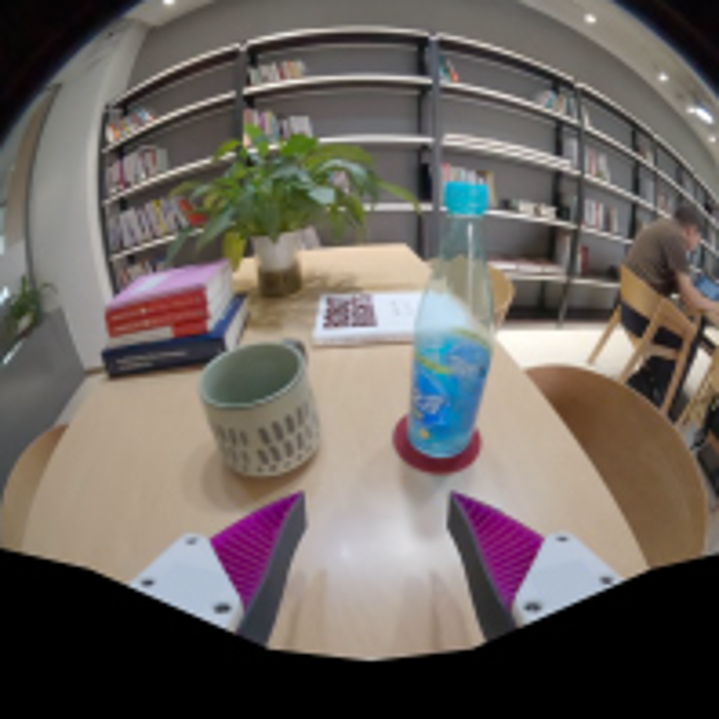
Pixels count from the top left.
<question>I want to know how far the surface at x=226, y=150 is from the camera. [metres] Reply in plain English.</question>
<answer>The depth of the surface at x=226, y=150 is 0.576 metres.</answer>
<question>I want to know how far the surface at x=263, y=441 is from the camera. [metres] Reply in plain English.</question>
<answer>The depth of the surface at x=263, y=441 is 0.234 metres.</answer>
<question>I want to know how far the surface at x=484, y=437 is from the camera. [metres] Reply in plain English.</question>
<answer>The depth of the surface at x=484, y=437 is 0.297 metres.</answer>
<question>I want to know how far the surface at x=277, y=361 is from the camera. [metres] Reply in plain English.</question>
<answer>The depth of the surface at x=277, y=361 is 0.296 metres.</answer>
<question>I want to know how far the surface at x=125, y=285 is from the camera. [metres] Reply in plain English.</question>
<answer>The depth of the surface at x=125, y=285 is 1.802 metres.</answer>
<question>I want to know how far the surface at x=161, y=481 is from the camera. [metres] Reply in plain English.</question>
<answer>The depth of the surface at x=161, y=481 is 0.256 metres.</answer>
